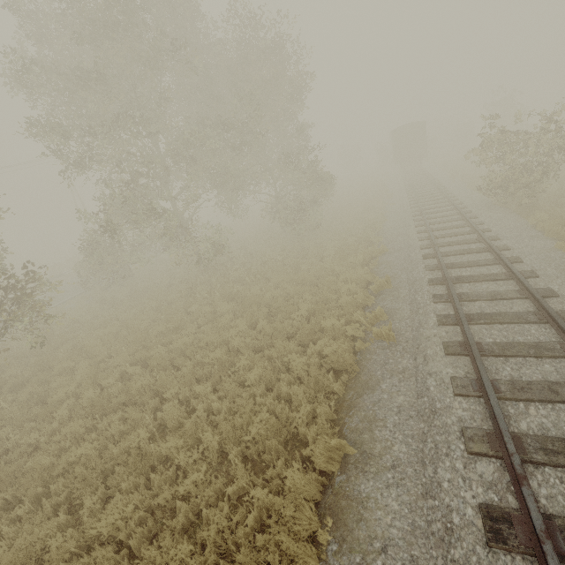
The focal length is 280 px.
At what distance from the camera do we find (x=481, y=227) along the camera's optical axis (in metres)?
11.3

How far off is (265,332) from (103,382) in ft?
16.4

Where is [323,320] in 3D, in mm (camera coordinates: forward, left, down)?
(8492, -1234, 1154)

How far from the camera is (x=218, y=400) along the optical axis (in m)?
6.67

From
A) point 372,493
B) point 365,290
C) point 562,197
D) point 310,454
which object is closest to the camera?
point 372,493

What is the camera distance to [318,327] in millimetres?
8023

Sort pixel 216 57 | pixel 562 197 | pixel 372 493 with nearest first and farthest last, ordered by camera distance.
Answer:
1. pixel 372 493
2. pixel 562 197
3. pixel 216 57

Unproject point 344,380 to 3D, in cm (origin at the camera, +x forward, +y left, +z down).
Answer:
(641, -141, 221)

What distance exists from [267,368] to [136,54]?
13.6 m

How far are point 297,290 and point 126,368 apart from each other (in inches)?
247

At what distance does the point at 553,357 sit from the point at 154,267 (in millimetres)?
21445

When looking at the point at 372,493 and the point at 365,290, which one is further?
the point at 365,290

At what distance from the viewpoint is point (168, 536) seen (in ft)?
13.2

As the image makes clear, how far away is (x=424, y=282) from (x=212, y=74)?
51.7 feet

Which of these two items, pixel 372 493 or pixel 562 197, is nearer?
pixel 372 493

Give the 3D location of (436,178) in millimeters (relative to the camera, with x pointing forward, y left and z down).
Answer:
(23766, -12960, -8726)

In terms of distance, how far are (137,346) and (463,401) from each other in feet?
32.8

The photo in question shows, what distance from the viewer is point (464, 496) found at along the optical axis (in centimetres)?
344

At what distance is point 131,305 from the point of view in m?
14.5

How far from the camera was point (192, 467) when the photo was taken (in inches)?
213

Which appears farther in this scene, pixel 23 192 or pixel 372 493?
pixel 23 192

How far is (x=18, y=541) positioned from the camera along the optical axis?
4676mm
